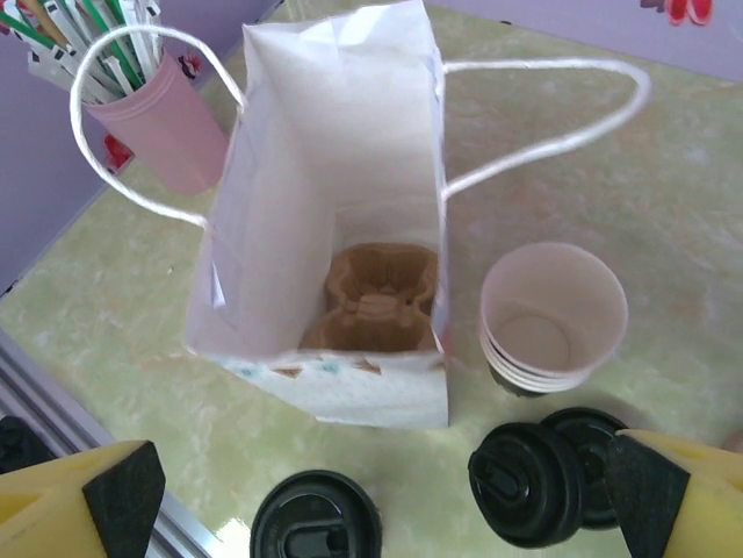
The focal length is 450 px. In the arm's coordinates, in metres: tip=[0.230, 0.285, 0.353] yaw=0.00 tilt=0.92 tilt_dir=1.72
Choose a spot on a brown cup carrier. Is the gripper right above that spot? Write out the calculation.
Brown cup carrier: at (377, 298)
Where the gripper would land: (458, 496)
Error right in the image ≈ -0.051 m
Error up in the image ≈ 0.156 m
Image right, in the arm's axes = (cos(yaw), sin(yaw)) = (cos(0.00), sin(0.00)) = (1.000, 0.000)
Image up, in the arm's axes = (-sin(yaw), cos(yaw)) = (0.000, 1.000)
Move = error right · image right + error up · image up = -0.051 · (1.000, 0.000) + 0.156 · (0.000, 1.000) = (-0.051, 0.156) m
New position = tip + move = (0.230, 0.285) + (-0.051, 0.156) = (0.179, 0.441) m
Distance to move = √((-0.051)² + 0.156²) = 0.164 m
Lined up (within 0.02 m)? 0.164 ≥ 0.02, so no
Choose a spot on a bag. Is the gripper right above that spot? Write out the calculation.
Bag: at (337, 174)
Where the gripper would land: (458, 496)
Error right in the image ≈ -0.077 m
Error up in the image ≈ 0.260 m
Image right, in the arm's axes = (cos(yaw), sin(yaw)) = (cos(0.00), sin(0.00)) = (1.000, 0.000)
Image up, in the arm's axes = (-sin(yaw), cos(yaw)) = (0.000, 1.000)
Move = error right · image right + error up · image up = -0.077 · (1.000, 0.000) + 0.260 · (0.000, 1.000) = (-0.077, 0.260) m
New position = tip + move = (0.230, 0.285) + (-0.077, 0.260) = (0.153, 0.545) m
Distance to move = √((-0.077)² + 0.260²) = 0.271 m
Lined up (within 0.02 m)? 0.271 ≥ 0.02, so no
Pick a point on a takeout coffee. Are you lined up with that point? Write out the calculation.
Takeout coffee: at (317, 519)
Where the gripper would land: (458, 496)
Error right in the image ≈ -0.085 m
Error up in the image ≈ -0.014 m
Image right, in the arm's axes = (cos(yaw), sin(yaw)) = (cos(0.00), sin(0.00)) = (1.000, 0.000)
Image up, in the arm's axes = (-sin(yaw), cos(yaw)) = (0.000, 1.000)
Move = error right · image right + error up · image up = -0.085 · (1.000, 0.000) + (-0.014) · (0.000, 1.000) = (-0.085, -0.014) m
New position = tip + move = (0.230, 0.285) + (-0.085, -0.014) = (0.145, 0.271) m
Distance to move = √((-0.085)² + (-0.014)²) = 0.086 m
Lined up (within 0.02 m)? 0.086 ≥ 0.02, so no
